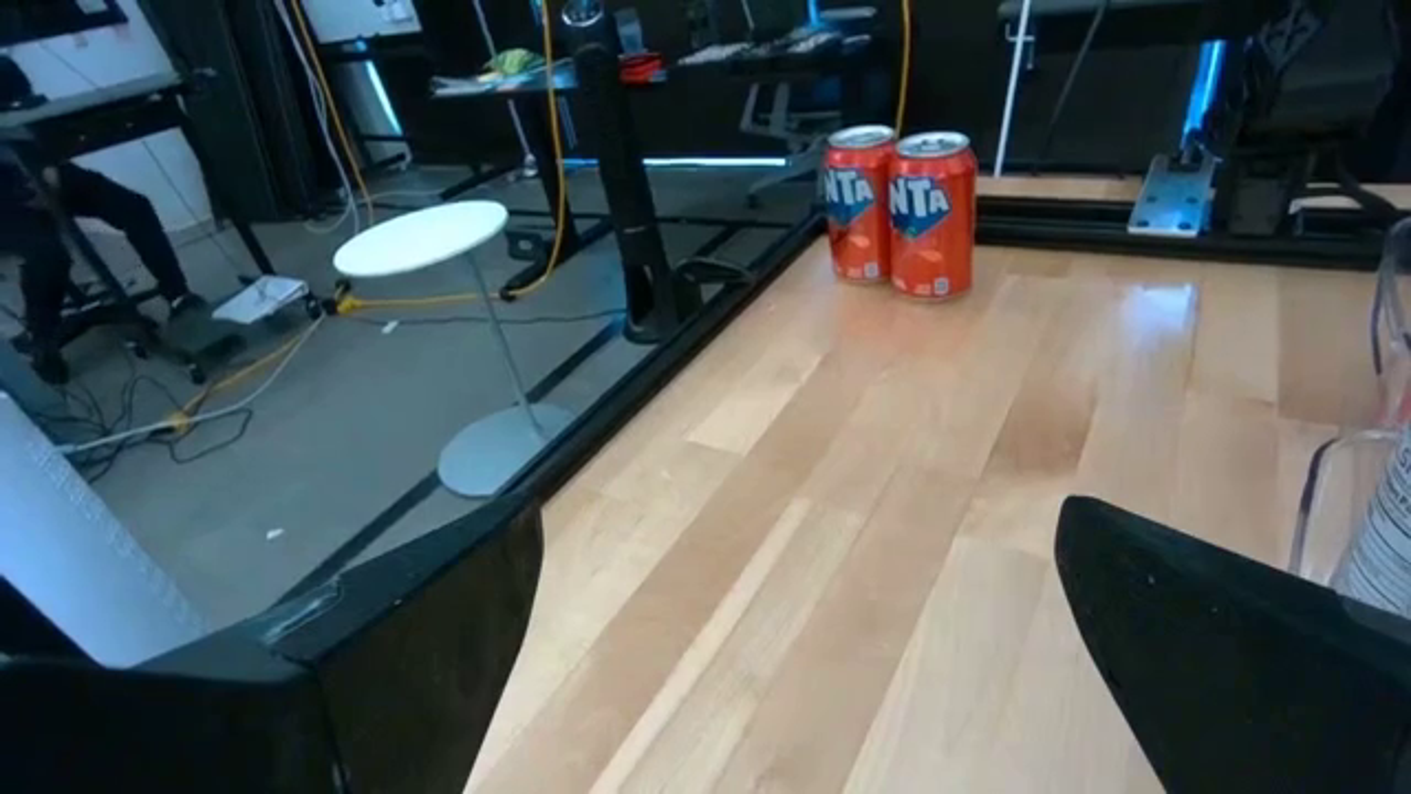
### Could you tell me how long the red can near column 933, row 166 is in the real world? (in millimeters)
126 millimeters.

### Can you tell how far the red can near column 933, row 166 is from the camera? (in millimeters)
526 millimeters.

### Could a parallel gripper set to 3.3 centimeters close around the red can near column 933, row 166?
Nope.

